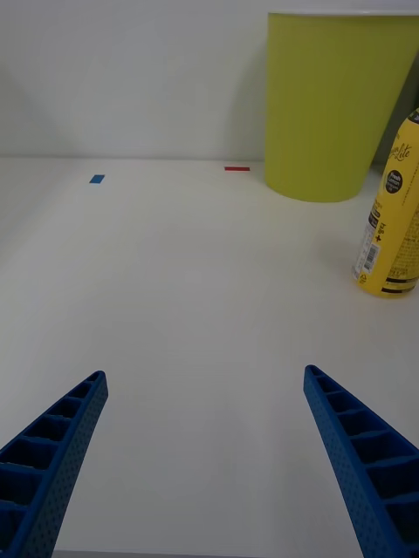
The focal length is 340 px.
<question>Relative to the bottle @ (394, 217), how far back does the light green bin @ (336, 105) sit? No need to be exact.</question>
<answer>approx. 12 cm</answer>
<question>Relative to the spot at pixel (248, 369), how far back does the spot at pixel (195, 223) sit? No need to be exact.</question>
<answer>approx. 18 cm</answer>
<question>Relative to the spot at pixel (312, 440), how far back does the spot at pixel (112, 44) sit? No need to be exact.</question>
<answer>approx. 31 cm</answer>
